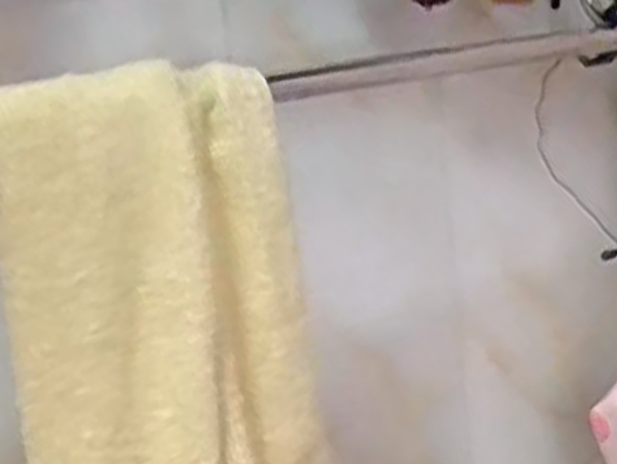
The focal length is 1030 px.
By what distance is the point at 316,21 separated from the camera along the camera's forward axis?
0.580m

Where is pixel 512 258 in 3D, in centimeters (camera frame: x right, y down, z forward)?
(14.6, 1.9, 73.0)

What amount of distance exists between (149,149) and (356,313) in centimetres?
29.1

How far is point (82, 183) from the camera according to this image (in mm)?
388

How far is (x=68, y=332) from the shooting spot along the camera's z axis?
0.389 meters

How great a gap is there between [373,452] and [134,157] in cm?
37.3

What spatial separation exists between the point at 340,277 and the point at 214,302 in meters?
0.235

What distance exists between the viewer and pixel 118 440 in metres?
0.399

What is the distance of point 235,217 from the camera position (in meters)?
0.414

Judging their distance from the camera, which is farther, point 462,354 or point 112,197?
point 462,354

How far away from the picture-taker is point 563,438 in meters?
0.785

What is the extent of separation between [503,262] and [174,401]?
37.3cm

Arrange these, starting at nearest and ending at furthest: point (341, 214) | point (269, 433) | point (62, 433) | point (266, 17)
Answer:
point (62, 433)
point (269, 433)
point (266, 17)
point (341, 214)

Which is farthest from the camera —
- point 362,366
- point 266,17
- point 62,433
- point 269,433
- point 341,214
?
point 362,366

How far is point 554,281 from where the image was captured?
2.485ft

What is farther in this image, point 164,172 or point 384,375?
point 384,375

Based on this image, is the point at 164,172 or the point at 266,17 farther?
the point at 266,17

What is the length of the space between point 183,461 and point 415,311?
30.8 cm

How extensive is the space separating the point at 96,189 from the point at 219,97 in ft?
0.208

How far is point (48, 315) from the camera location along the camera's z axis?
38.8 cm

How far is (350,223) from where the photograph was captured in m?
0.619

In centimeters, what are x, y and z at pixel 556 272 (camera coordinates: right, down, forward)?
(18.4, 3.0, 75.6)

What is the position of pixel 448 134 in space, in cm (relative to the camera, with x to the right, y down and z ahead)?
(9.1, -6.3, 66.1)
